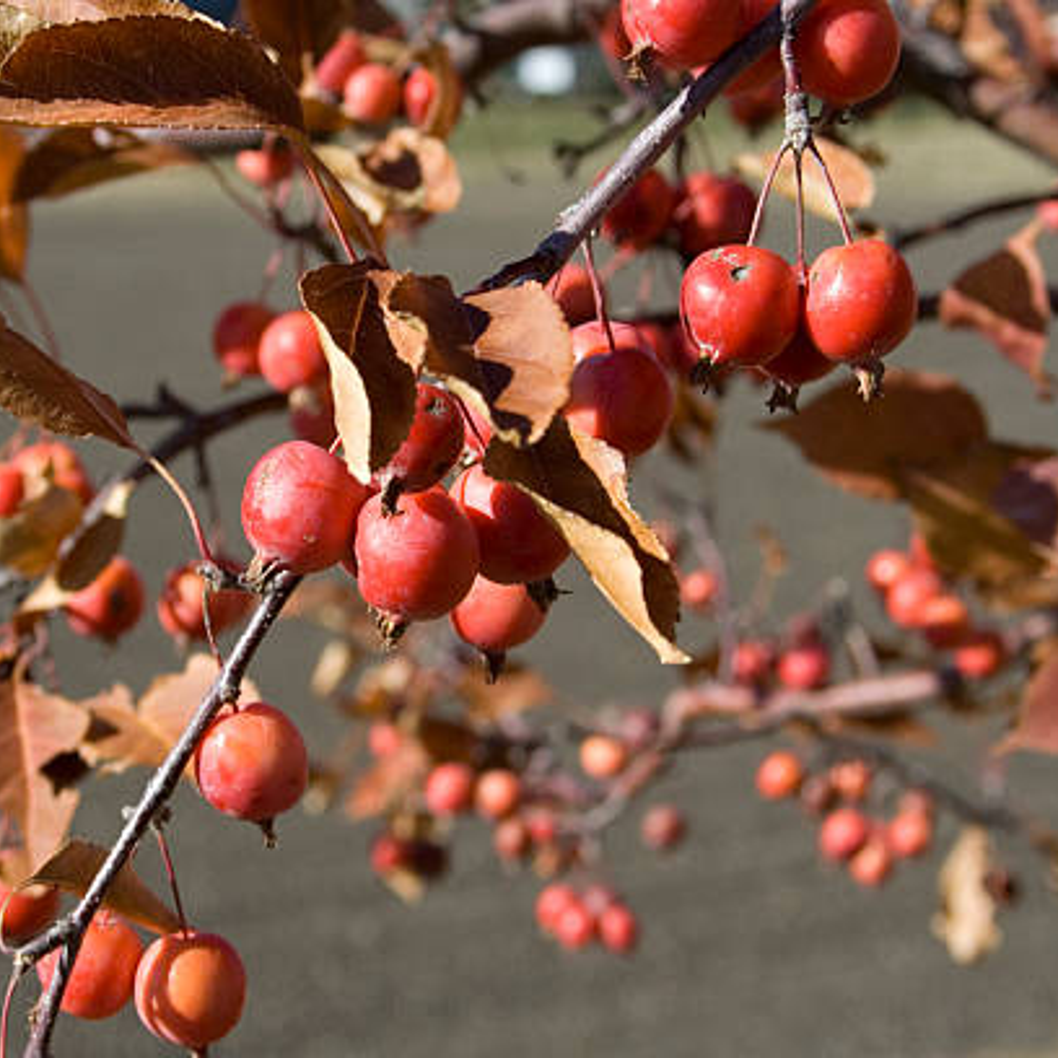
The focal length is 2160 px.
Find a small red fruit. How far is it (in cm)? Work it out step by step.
Location: (302, 506)
Edges: (291, 442), (309, 571)
Size in pixels = √((309 − 291)² + (571 − 442)²) = 130 px
Actual size ≈ 1.8 cm
Depth = focal length × actual size / size in pixels = 2160 × 1.8 / 130 = 29.9 cm
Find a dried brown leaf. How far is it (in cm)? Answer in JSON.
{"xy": [94, 81], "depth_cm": 28.1}
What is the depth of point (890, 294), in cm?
29.7
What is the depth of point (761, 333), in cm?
30.2
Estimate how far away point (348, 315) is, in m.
0.289
